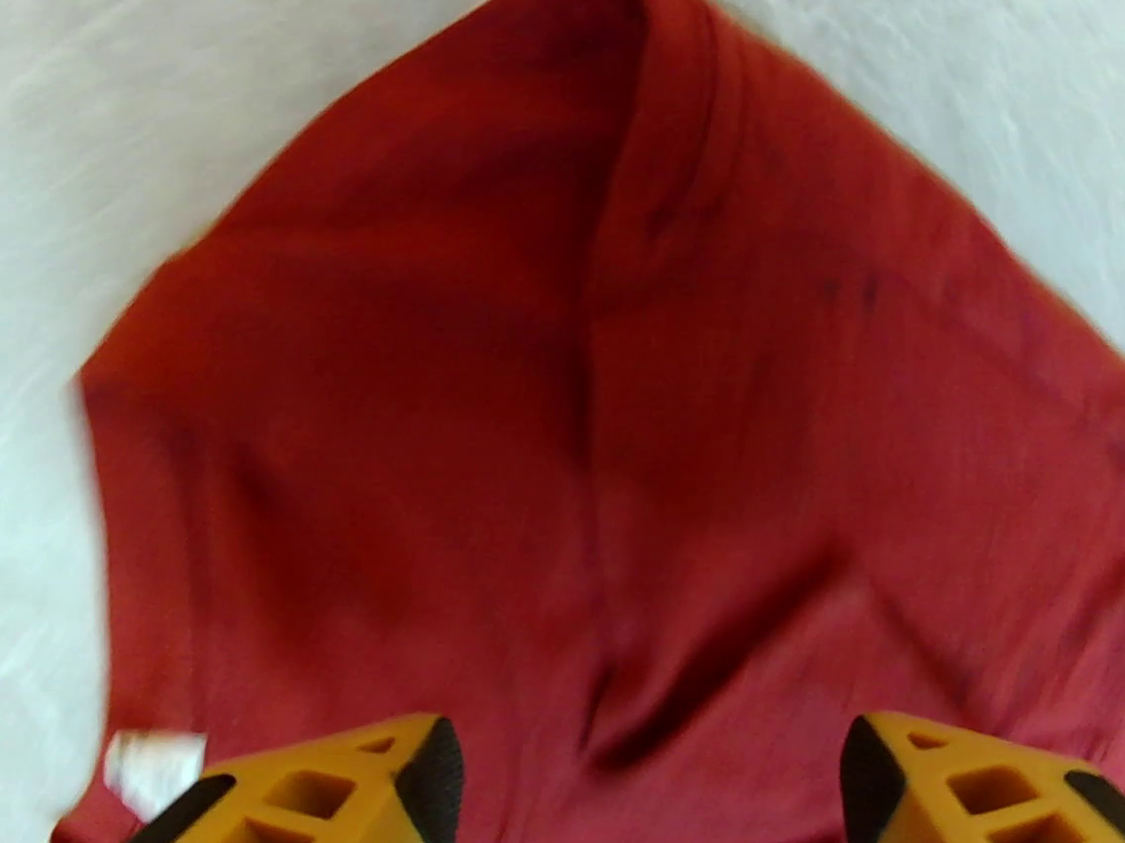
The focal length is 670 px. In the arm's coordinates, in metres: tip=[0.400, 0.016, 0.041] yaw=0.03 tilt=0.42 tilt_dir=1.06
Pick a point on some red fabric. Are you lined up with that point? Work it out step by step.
Red fabric: pixel (591, 404)
Where the gripper would land: (563, 630)
Offset right in the picture: about 0.005 m
Offset up in the picture: about 0.043 m
Picture right, in the arm's axes = (cos(yaw), sin(yaw)) = (cos(0.03), sin(0.03)) = (1.000, 0.030)
Picture up, in the arm's axes = (-sin(yaw), cos(yaw)) = (-0.030, 1.000)
Move = offset right * picture right + offset up * picture up = 0.005 * (1.000, 0.030) + 0.043 * (-0.030, 1.000) = (0.004, 0.043) m
Target = tip + move = (0.400, 0.016) + (0.004, 0.043) = (0.404, 0.059) m
Distance to move = sqrt(0.004^2 + 0.043^2) = 0.043 m
Lined up (within 0.02 m)? 0.043 >= 0.02, so no
